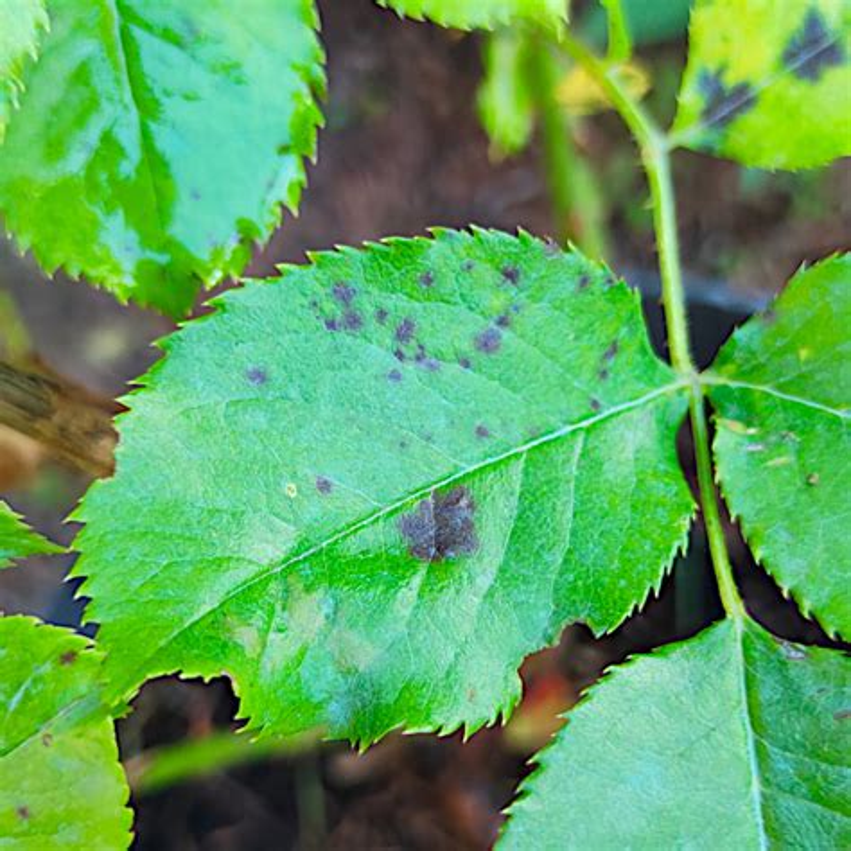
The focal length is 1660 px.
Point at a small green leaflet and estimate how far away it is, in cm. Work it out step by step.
Location: (388, 485)
Edge pixels: (92, 604), (668, 372)
Apparent size = √((668 - 92)² + (604 - 372)²) = 621 px
Physical size ≈ 4.7 cm
Distance = focal length · physical size / apparent size = 1660 · 4.7 / 621 = 12.6 cm
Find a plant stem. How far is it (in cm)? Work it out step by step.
Location: (672, 298)
Edge pixels: (570, 35), (736, 616)
Apparent size = √((736 - 570)² + (616 - 35)²) = 604 px
Physical size ≈ 5.2 cm
Distance = focal length · physical size / apparent size = 1660 · 5.2 / 604 = 14.3 cm
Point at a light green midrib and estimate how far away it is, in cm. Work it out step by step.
Location: (394, 508)
Edge pixels: (114, 681), (684, 385)
Apparent size = √((684 - 114)² + (681 - 385)²) = 642 px
Physical size ≈ 4.8 cm
Distance = focal length · physical size / apparent size = 1660 · 4.8 / 642 = 12.4 cm
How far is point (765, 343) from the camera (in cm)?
13.7
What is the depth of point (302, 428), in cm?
12.5
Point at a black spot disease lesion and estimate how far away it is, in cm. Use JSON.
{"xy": [442, 526], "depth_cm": 12.7}
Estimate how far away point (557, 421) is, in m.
0.131
